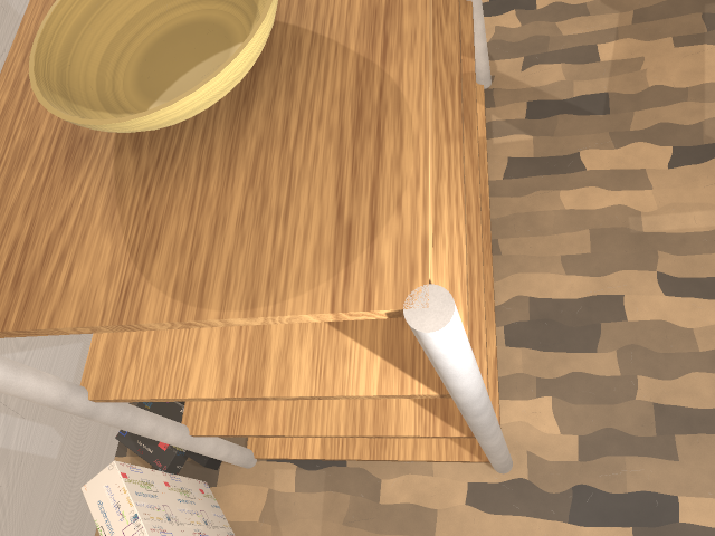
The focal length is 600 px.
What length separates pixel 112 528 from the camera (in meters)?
0.52

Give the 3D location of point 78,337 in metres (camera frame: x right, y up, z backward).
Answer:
(-0.522, -0.131, -1.118)

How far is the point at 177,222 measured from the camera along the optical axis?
294mm

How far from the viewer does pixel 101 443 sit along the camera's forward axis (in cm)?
116.6

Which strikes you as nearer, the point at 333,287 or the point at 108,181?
the point at 333,287

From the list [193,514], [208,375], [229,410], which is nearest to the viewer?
[208,375]

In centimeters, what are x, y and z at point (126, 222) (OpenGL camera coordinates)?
(-11.7, 2.3, -30.4)

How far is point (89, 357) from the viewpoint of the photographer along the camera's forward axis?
17.73 inches

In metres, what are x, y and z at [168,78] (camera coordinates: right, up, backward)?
(-0.107, 0.107, -0.337)

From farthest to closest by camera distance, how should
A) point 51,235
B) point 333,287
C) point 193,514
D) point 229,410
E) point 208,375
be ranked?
1. point 193,514
2. point 229,410
3. point 208,375
4. point 51,235
5. point 333,287

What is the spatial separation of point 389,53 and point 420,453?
1.475 ft

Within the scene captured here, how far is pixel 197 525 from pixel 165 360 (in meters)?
0.25

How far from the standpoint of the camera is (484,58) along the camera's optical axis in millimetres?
775

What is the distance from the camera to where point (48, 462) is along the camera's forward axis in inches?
41.02

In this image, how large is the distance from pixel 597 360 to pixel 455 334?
443mm

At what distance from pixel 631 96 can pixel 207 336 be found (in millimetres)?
618

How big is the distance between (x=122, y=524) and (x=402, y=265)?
412 millimetres

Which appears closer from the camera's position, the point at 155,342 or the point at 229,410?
the point at 155,342

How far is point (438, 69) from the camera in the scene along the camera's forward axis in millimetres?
476

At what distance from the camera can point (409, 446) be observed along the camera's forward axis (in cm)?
63.6

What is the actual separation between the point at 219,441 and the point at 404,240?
0.43 meters

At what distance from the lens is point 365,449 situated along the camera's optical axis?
0.65 m

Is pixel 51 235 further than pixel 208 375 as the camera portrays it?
No
